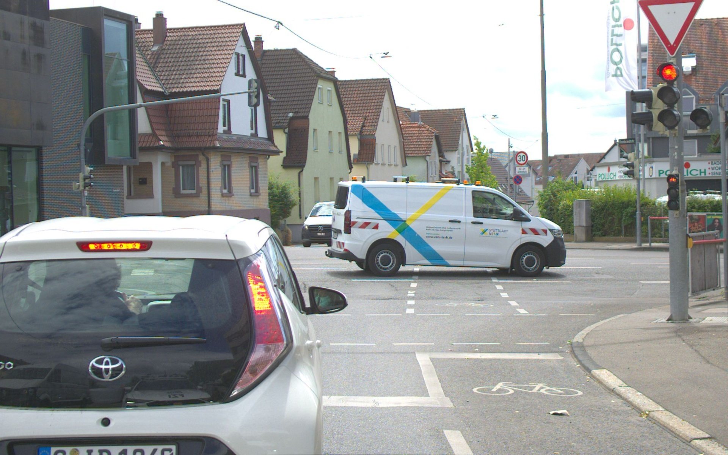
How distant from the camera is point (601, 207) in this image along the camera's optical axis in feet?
158

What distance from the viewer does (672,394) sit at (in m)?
10.3

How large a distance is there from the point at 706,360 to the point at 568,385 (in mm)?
1645

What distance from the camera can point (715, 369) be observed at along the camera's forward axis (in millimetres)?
11552

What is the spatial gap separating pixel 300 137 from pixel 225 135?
45.7 feet

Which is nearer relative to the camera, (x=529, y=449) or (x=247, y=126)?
(x=529, y=449)

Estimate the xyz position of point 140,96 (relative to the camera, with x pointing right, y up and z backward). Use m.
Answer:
(-9.19, 5.23, -54.13)

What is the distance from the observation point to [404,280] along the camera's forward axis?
84.7 ft

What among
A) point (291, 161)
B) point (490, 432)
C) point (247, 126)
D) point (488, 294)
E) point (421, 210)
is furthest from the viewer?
point (291, 161)

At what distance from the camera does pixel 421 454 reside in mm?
8035

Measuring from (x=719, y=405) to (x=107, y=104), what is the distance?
4446 centimetres

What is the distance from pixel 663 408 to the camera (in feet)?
32.1

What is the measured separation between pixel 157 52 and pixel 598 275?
1638 inches

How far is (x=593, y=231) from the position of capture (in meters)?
48.3

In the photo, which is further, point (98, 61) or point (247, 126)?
point (247, 126)

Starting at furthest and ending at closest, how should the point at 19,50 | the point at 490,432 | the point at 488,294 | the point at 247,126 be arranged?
the point at 247,126 → the point at 19,50 → the point at 488,294 → the point at 490,432

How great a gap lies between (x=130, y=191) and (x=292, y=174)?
22.3m

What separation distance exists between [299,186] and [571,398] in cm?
6113

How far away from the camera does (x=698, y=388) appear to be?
34.6ft

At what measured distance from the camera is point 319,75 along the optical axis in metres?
77.7

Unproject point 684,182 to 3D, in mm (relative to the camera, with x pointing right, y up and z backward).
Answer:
(13415, 1653, -53967)

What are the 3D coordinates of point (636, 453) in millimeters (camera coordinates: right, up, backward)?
(1766, -1470, -8345)

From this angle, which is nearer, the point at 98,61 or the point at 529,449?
the point at 529,449
